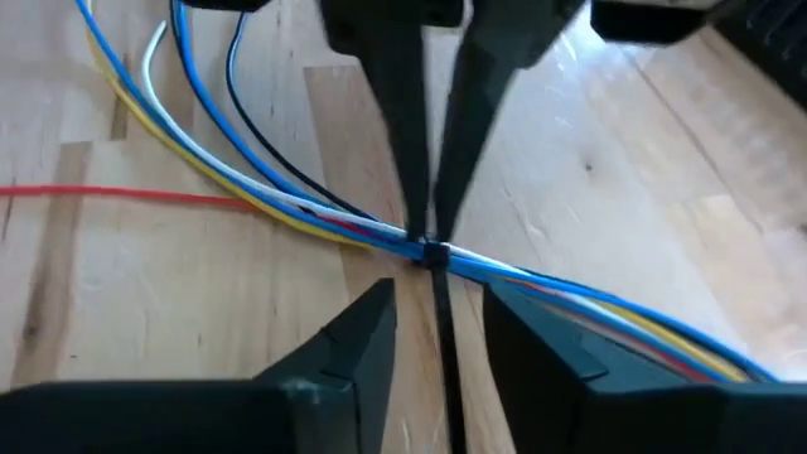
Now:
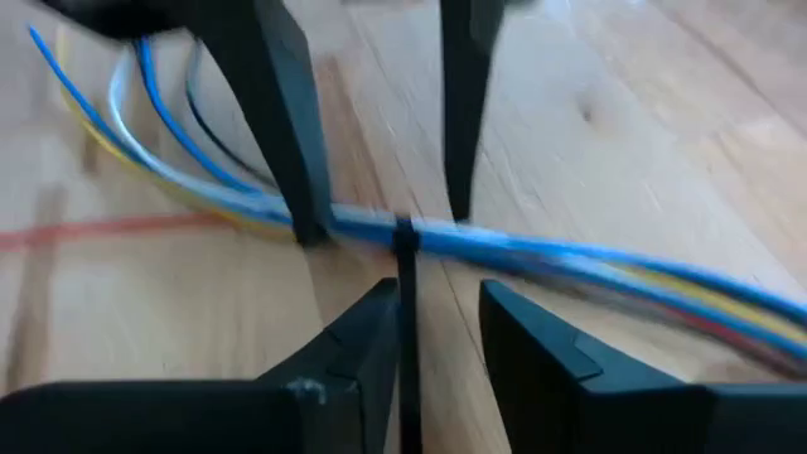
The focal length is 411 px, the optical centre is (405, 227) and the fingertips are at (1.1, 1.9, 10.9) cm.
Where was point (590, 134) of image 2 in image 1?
[590, 183]
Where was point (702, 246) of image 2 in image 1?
[669, 295]
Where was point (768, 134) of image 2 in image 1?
[721, 208]
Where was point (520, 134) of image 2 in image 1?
[533, 173]
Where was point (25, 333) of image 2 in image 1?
[45, 288]
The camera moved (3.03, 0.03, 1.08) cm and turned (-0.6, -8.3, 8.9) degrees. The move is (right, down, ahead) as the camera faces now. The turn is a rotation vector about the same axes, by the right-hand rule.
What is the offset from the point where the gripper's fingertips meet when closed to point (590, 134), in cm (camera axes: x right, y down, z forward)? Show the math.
In image 1: (590, 183)
Lens distortion: small
Without the rotation = (590, 183) rotated by (0.6, 8.3, -8.9) degrees = (657, 140)
Parallax in x = 657 - 590 = 67 px
Pixels from centre = 657 - 405 = 252 px
Depth = (focal length × move right - pixels from centre × move ahead) / parallax = (411 × 3.03 - 252 × 1.08) / 67 = (1245.33 - 272.16) / 67 = 973.17 / 67 = 14.5 cm
Right of the camera = (x - centre x) × depth / focal length = (590 - 405) × 14.5 / 411 = 6.5 cm
Down from the camera = (y - centre y) × depth / focal length = (134 - 227) × 14.5 / 411 = -3.3 cm
Offset = (right, down, depth) - fingertips = (6.5, -3.3, 14.5) - (1.1, 1.9, 10.9) = (5.4, -5.2, 3.6) cm
Between the fingers? no
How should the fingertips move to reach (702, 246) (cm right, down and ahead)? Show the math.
In image 1: (669, 295)
Lens distortion: small
Without the rotation = (669, 295) rotated by (0.6, 8.3, -8.9) degrees = (770, 247)
Parallax in x = 770 - 702 = 68 px
Pixels from centre = 770 - 405 = 365 px
Depth = (focal length × move right - pixels from centre × move ahead) / parallax = (411 × 3.03 - 365 × 1.08) / 68 = (1245.33 - 394.2) / 68 = 851.13 / 68 = 12.5 cm
Right of the camera ≈ 9.2 cm
Down from the camera ≈ 0.6 cm
Offset = (right, down, depth) - fingertips = (9.2, 0.6, 12.5) - (1.1, 1.9, 10.9) = (8.1, -1.3, 1.6) cm
Between the fingers? no
